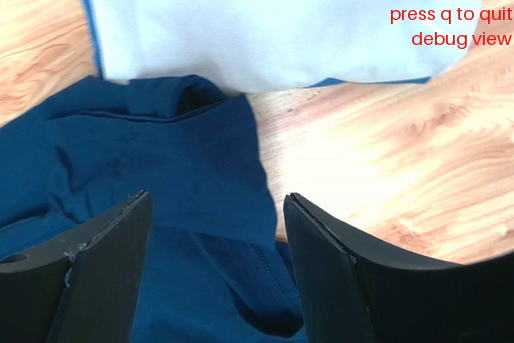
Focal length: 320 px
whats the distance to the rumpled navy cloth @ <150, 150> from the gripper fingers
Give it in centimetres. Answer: approximately 11.5 cm
